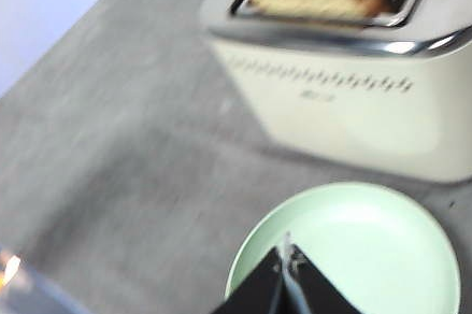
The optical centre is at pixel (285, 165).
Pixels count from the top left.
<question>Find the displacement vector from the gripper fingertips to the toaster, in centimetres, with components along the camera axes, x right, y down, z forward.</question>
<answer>(7.5, -7.3, 23.6)</answer>
